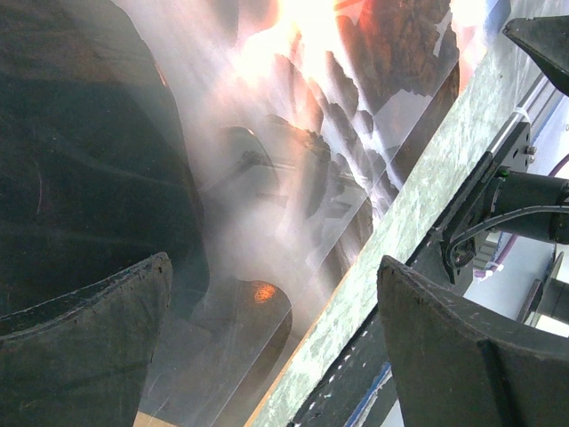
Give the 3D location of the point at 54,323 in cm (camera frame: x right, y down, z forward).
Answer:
(-4.8, 2.3, 8.0)

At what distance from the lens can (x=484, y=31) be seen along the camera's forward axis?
303 millimetres

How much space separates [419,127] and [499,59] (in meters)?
0.15

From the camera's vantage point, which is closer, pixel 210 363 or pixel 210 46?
pixel 210 46

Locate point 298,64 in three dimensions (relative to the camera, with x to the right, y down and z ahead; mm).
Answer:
(6, -68, 176)

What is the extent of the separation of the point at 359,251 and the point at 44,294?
0.582 feet

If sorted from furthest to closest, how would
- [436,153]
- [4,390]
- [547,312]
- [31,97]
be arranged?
1. [547,312]
2. [436,153]
3. [31,97]
4. [4,390]

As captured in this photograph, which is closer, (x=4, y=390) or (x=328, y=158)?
(x=4, y=390)

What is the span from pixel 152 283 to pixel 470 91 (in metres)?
0.30

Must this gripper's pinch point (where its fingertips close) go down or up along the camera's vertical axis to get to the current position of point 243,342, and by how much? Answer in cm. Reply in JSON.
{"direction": "down", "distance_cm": 4.8}

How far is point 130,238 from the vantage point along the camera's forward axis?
5.54 inches

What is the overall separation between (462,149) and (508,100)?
106 millimetres

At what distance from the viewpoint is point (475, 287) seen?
1.454 feet

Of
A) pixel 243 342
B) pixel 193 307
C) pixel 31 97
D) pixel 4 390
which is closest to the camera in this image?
pixel 4 390

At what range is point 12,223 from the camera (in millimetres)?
114

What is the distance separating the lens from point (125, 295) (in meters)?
0.11

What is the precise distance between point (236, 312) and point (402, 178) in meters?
0.15

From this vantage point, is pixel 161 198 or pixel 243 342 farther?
pixel 243 342

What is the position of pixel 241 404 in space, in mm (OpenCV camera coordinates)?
(-24, 105, 209)

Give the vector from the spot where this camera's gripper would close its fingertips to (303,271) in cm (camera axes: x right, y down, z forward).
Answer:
(1.6, 1.4, 6.6)

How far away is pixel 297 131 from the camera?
18.6cm

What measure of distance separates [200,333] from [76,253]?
7.0 cm

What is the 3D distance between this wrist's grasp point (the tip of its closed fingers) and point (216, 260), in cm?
3.3

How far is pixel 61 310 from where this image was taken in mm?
88

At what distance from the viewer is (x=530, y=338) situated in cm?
7.1

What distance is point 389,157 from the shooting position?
0.25 m

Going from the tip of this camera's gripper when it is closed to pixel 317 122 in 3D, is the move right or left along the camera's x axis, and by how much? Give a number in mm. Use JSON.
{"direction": "right", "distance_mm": 22}
